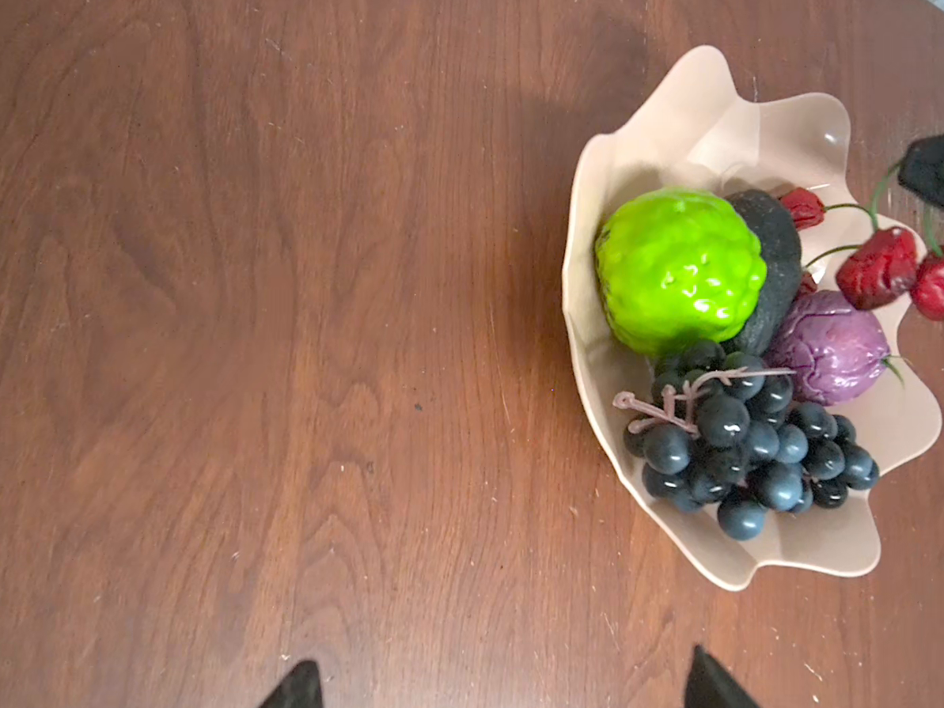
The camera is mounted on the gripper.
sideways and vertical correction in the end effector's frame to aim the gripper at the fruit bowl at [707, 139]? right 120 mm / up 63 mm
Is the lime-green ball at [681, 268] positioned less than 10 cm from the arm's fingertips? no
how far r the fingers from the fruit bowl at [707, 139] 305 mm
